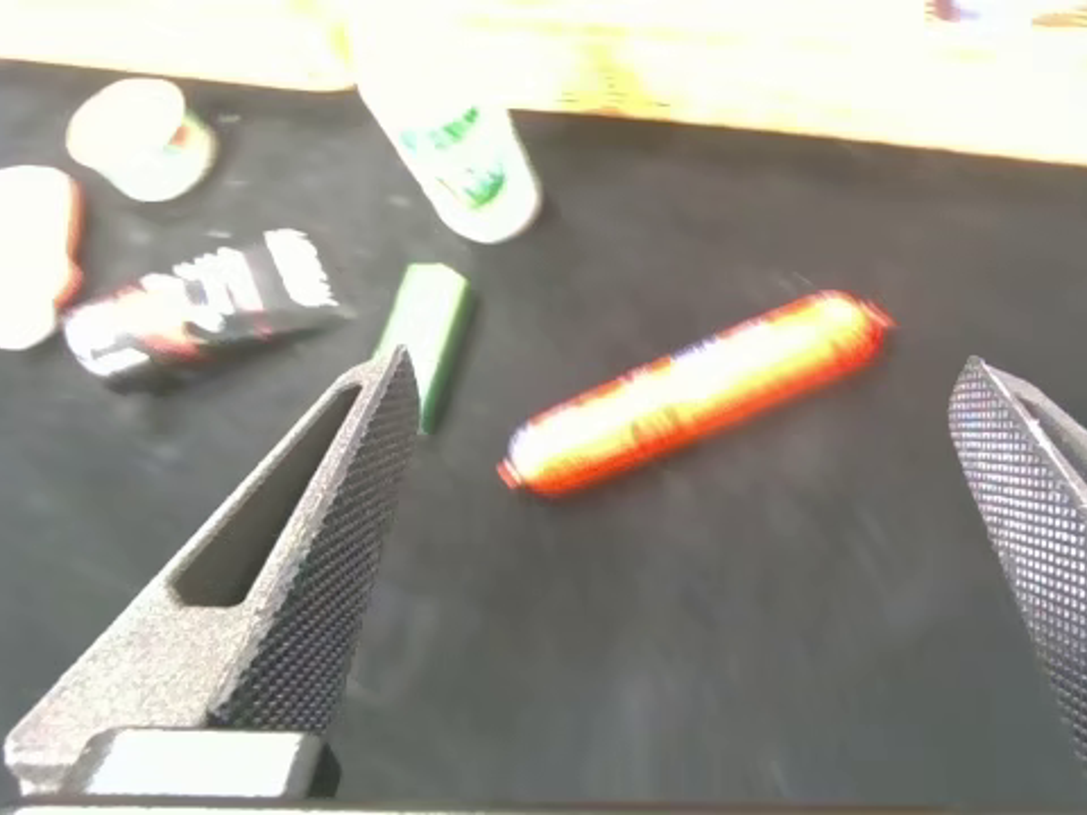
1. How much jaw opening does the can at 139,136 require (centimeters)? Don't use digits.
eight centimetres
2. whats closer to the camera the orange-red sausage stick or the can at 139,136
the orange-red sausage stick
